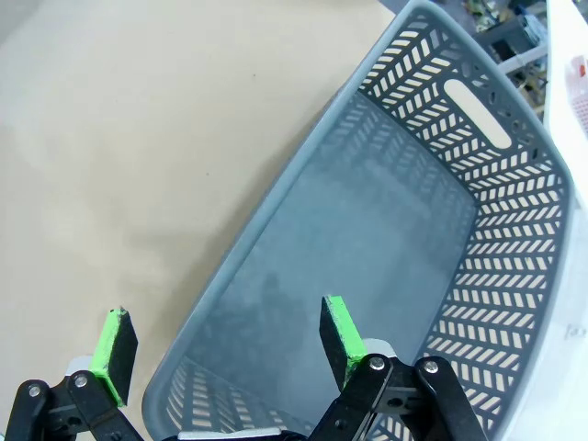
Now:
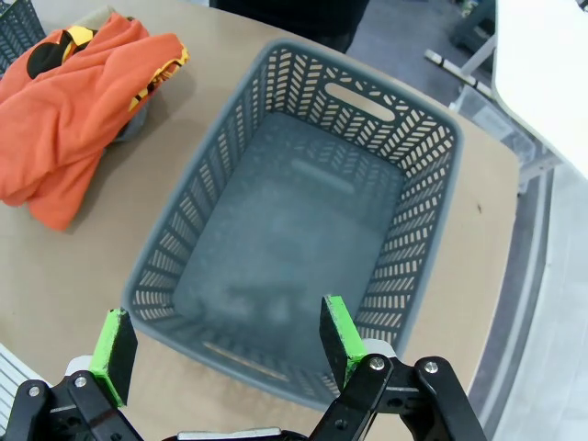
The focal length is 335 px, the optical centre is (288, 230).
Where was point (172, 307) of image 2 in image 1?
hidden
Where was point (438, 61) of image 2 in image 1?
hidden
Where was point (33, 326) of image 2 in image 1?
out of view
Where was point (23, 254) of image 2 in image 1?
out of view
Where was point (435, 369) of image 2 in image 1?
on the gripper
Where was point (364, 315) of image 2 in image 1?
hidden
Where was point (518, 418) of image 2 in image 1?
hidden
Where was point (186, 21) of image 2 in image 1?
out of view
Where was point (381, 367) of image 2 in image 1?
on the gripper
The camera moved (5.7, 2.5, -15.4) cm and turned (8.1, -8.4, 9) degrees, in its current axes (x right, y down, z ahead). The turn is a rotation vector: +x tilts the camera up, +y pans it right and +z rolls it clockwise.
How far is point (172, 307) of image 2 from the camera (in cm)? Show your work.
In image 1: hidden, so can't triangulate
Depth ≈ 37.7 cm
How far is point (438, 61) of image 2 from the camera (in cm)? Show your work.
In image 1: hidden, so can't triangulate
Depth ≈ 139.7 cm
